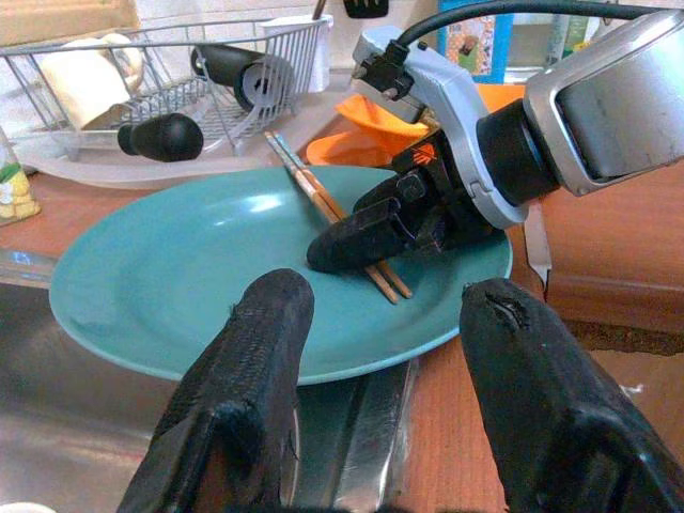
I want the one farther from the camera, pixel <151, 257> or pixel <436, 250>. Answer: Pixel <151, 257>.
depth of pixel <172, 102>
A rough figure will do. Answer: Around 60 cm.
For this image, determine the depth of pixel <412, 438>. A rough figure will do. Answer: Around 17 cm.
